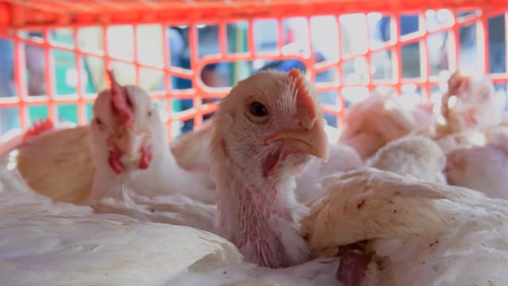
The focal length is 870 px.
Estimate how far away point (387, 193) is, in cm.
49.2
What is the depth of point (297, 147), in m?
0.53
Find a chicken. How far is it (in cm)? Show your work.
Position in the image: (265, 164)
Edge pixels: (259, 263), (271, 72)
Apparent size = √((271 - 259)² + (263 - 72)²) = 191 px
Actual size ≈ 12.0 cm
Depth = focal length · actual size / apparent size = 870 · 12.0 / 191 = 54.7 cm
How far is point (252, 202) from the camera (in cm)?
55.2
